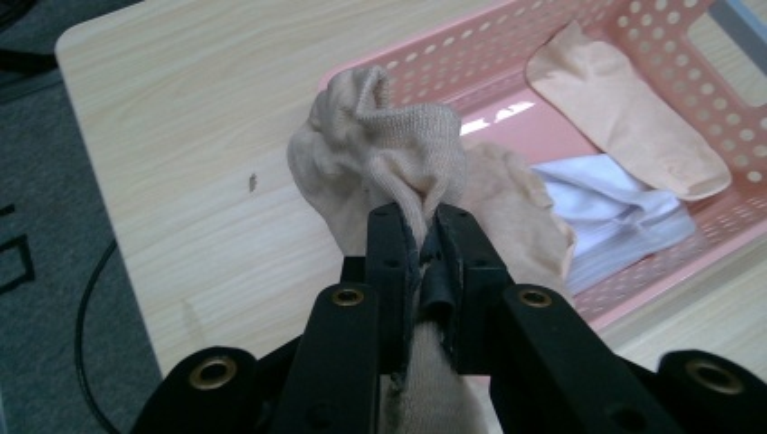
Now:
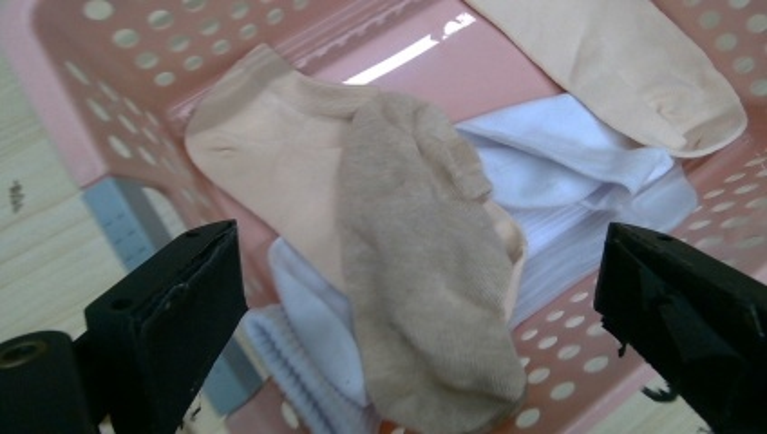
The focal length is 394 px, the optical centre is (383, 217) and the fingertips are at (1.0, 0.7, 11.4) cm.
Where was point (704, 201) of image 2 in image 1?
[701, 229]
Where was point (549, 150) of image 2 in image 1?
[591, 184]
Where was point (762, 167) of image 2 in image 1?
[743, 211]
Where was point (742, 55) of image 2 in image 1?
[726, 138]
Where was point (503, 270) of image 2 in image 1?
[563, 244]
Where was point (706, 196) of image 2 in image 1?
[702, 226]
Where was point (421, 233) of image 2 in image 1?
[511, 219]
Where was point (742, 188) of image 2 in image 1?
[727, 223]
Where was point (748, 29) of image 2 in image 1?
[727, 122]
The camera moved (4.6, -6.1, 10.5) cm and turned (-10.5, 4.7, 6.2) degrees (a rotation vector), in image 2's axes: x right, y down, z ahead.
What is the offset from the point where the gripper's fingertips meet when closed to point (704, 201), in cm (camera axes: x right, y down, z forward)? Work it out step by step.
Match in image 1: (701, 229)
Lens distortion: small
Without the rotation = (701, 229) rotated by (10.5, -4.7, -6.2) degrees = (652, 126)
Shift in y = 126 - 201 = -75 px
Pixels from centre = 126 - 217 = -91 px
Depth = (focal length · move down - pixels from centre · move ahead) / shift = (394 · (-6.1) - (-91) · 10.5) / (-75) = (-2403.4 - (-955.5)) / (-75) = -1447.9 / (-75) = 19.3 cm
Right of the camera ≈ 15.9 cm
Down from the camera ≈ -0.8 cm
Offset = (right, down, depth) - fingertips = (15.9, -0.8, 19.3) - (1.0, 0.7, 11.4) = (14.9, -1.5, 7.9) cm
Between the fingers? no
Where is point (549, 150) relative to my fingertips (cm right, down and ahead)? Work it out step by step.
Match in image 1: (591, 184)
Lens distortion: small
Without the rotation = (591, 184) rotated by (10.5, -4.7, -6.2) degrees = (550, 91)
Shift in y = 91 - 150 = -59 px
Pixels from centre = 91 - 217 = -126 px
Depth = (focal length · move down - pixels from centre · move ahead) / shift = (394 · (-6.1) - (-126) · 10.5) / (-59) = (-2403.4 - (-1323)) / (-59) = -1080.4 / (-59) = 18.3 cm
Right of the camera = (x - centre x) · depth / focal length = (549 - 383) · 18.3 / 394 = 7.7 cm
Down from the camera = (y - centre y) · depth / focal length = (150 - 217) · 18.3 / 394 = -3.1 cm
Offset = (right, down, depth) - fingertips = (7.7, -3.1, 18.3) - (1.0, 0.7, 11.4) = (6.7, -3.8, 6.9) cm
Between the fingers? no
